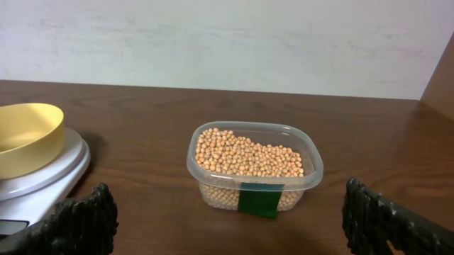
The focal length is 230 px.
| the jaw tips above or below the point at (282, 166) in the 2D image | below |
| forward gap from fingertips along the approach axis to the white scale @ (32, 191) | 13.7 cm |
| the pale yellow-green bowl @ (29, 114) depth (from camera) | 31.9 cm |
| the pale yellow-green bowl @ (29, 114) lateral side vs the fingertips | left |
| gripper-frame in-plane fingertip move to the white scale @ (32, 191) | 22.6 cm left; 10.9 cm down |
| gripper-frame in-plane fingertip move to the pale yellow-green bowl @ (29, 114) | 27.5 cm left; 4.6 cm down |
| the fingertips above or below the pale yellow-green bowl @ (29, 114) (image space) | below |
